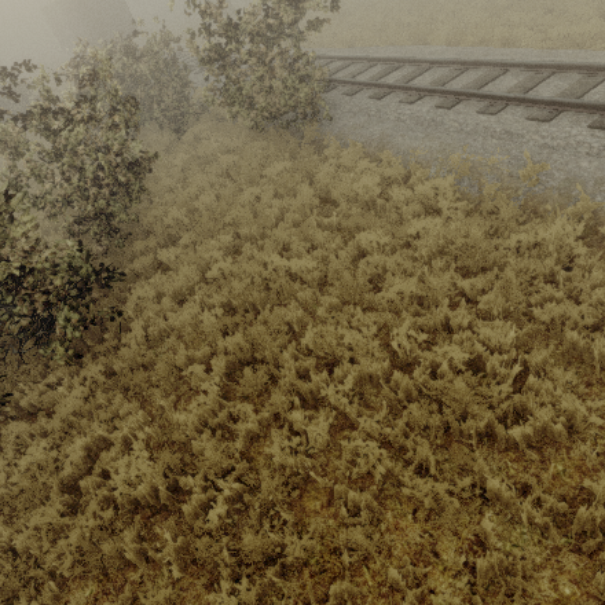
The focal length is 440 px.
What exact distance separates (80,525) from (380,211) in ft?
23.0

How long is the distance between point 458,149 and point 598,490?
6.26 m

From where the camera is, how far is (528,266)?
6.52 metres

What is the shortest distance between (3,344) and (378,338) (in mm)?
6794

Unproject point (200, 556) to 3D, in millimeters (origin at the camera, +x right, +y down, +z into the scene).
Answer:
(-1091, 2595, 4808)

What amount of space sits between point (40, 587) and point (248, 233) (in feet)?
20.9

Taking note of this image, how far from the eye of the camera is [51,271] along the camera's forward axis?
7023 millimetres

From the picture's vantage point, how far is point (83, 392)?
269 inches

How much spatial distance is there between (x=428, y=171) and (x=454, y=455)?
5489mm

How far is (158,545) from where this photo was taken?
483cm

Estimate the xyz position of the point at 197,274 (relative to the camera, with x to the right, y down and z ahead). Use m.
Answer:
(-2.04, -0.56, 8.25)

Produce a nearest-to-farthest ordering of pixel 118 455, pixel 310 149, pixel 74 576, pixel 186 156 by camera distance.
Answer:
pixel 74 576 → pixel 118 455 → pixel 310 149 → pixel 186 156

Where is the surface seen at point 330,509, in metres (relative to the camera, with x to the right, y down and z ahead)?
(0.27, 2.20, 5.13)

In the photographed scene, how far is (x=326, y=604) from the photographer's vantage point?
421 cm

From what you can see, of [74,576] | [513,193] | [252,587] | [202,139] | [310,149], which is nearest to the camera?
[252,587]

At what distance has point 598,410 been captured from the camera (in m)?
5.24

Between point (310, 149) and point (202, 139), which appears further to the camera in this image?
point (202, 139)

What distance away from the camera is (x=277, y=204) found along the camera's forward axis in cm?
930

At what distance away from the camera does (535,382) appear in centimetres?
526

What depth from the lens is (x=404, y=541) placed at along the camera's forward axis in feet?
15.7

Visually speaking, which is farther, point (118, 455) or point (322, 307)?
point (322, 307)

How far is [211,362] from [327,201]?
15.4ft

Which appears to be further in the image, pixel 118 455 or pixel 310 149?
pixel 310 149
